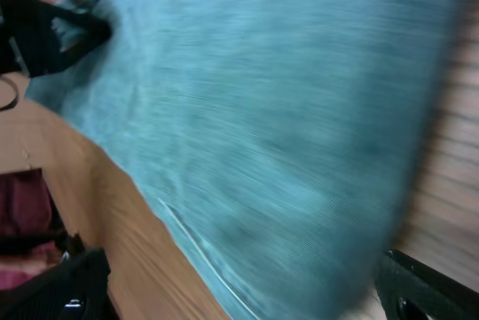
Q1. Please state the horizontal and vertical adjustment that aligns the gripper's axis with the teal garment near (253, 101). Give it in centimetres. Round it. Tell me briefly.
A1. You'd move 1 centimetre to the right and 4 centimetres up.

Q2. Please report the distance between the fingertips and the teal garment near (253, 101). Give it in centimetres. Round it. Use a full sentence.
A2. From the end effector fingertips to the teal garment near (253, 101) it is 8 centimetres.

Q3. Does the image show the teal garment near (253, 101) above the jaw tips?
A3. Yes.

